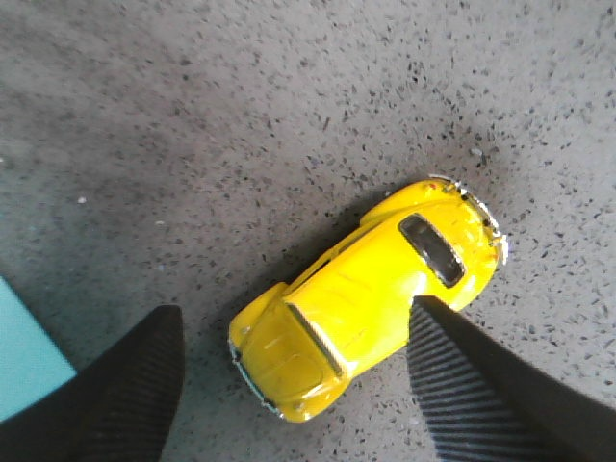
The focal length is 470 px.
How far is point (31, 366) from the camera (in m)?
0.199
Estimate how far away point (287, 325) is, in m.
0.170
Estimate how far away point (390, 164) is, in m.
0.203
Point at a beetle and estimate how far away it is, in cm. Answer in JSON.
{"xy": [321, 327], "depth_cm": 16.2}
